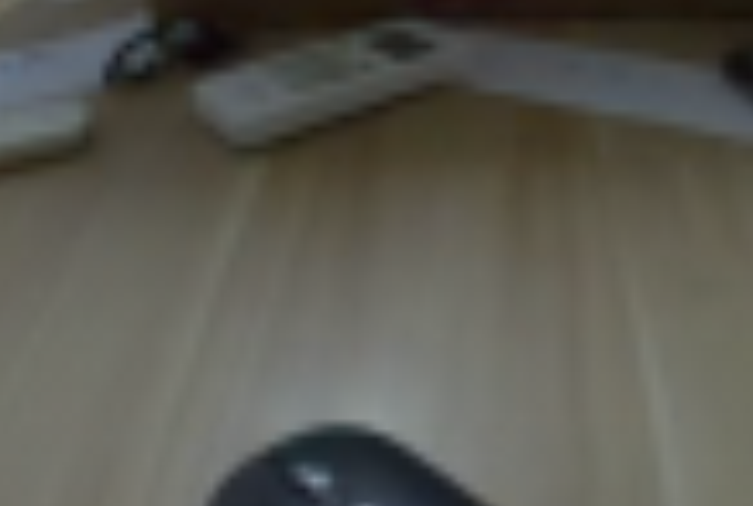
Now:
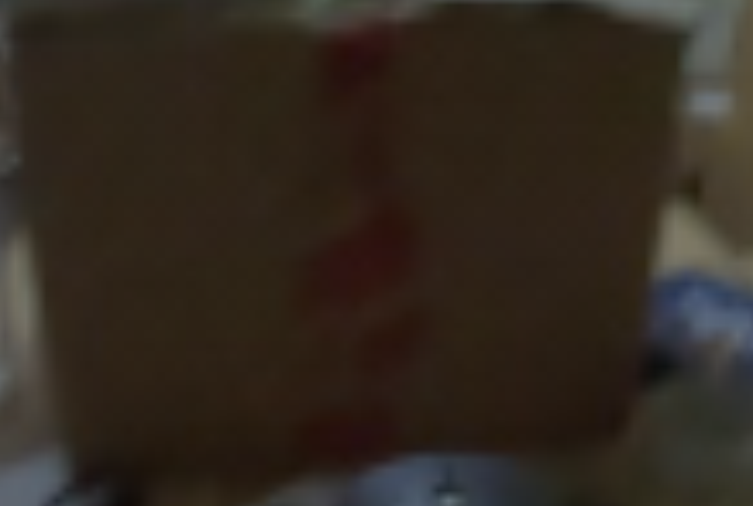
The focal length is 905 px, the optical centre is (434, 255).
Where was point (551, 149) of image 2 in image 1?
out of view
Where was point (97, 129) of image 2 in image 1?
out of view
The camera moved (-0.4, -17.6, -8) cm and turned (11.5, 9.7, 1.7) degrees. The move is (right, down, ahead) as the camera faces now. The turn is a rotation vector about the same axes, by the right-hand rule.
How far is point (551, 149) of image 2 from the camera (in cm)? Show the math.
Same point in image 1: out of view, so can't triangulate
Estimated depth ≈ 54.3 cm
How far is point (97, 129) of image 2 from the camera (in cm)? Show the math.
Same point in image 1: out of view, so can't triangulate
Estimated depth ≈ 47.6 cm
